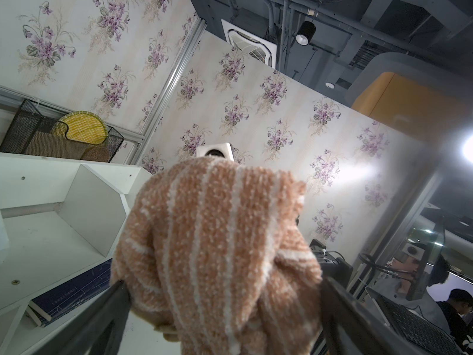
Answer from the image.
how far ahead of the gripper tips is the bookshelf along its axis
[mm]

Around 179 millimetres forward.

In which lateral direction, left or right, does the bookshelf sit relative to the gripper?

I'm going with left.

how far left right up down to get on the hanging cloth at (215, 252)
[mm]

It needs 4 millimetres to the left and 28 millimetres up.

